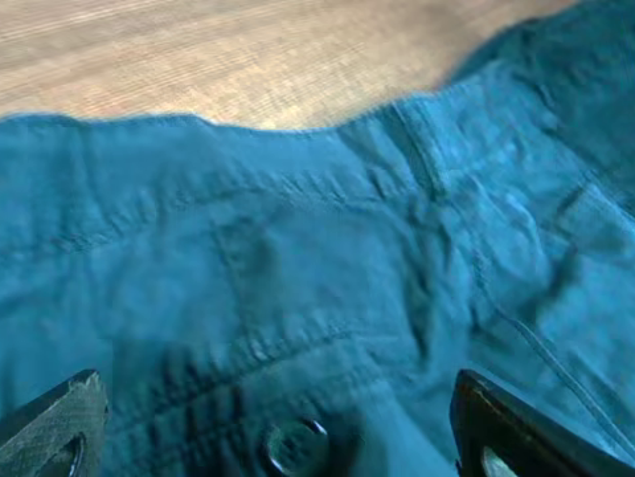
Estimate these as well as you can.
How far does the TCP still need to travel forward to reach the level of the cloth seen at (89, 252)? 50 millimetres.
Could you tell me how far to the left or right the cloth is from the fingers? Left 61 millimetres.
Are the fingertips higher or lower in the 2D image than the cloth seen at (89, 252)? Lower.
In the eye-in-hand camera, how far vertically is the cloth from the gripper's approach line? Up 8 millimetres.
